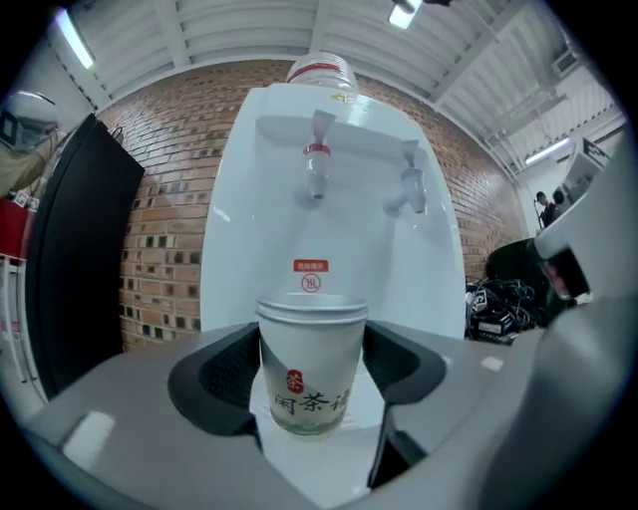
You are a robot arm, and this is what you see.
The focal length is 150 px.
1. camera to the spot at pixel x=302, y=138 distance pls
14 cm
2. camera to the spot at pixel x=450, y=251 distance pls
16 cm
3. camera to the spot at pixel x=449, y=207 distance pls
17 cm
